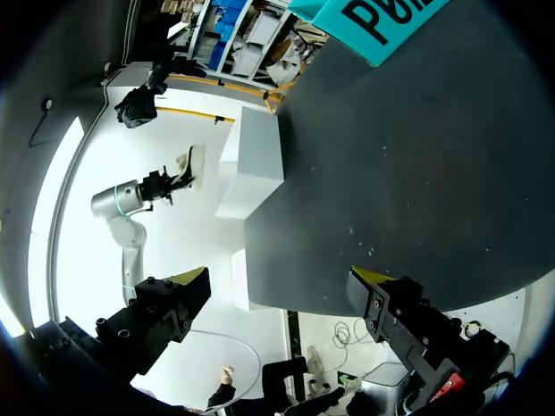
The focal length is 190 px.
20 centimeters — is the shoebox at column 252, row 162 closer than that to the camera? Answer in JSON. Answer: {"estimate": false}
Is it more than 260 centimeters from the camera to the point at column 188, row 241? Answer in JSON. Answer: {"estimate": false}
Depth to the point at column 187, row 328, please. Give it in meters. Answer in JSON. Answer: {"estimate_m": 0.073}
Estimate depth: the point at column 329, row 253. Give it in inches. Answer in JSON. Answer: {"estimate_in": 13.6}
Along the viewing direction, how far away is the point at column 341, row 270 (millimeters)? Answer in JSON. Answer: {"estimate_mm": 310}
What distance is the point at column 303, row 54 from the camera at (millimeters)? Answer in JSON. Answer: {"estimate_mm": 1355}
